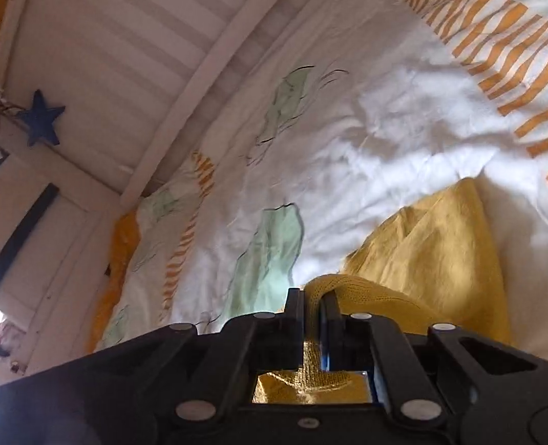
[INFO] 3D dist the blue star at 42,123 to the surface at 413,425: 163.8 centimeters
